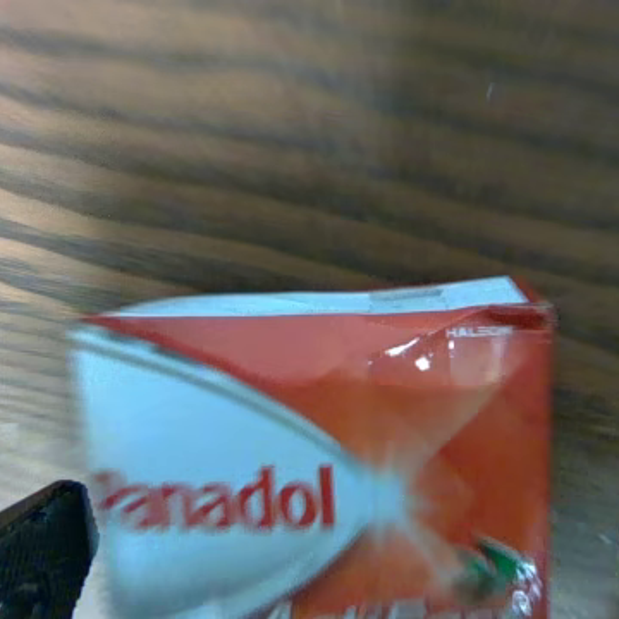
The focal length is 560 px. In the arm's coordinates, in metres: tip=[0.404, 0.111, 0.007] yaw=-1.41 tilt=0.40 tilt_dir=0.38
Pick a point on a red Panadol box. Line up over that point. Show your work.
Red Panadol box: pixel (341, 465)
Going straight down, the gripper lands at: (339, 508)
Gap right in the picture ≈ 0.001 m
Gap up in the picture ≈ 0.014 m
Picture right, in the arm's axes = (cos(yaw), sin(yaw)) = (cos(-1.41), sin(-1.41)) = (0.160, -0.987)
Picture up, in the arm's axes = (-sin(yaw), cos(yaw)) = (0.987, 0.160)
Move = gap right × picture right + gap up × picture up = 0.001 × (0.160, -0.987) + 0.014 × (0.987, 0.160) = (0.014, 0.001) m
Target = tip + move = (0.404, 0.111) + (0.014, 0.001) = (0.418, 0.112) m
Distance to move = √(0.014² + 0.001²) = 0.014 m
Lined up already (within 0.02 m)? 0.014 < 0.02, so yes
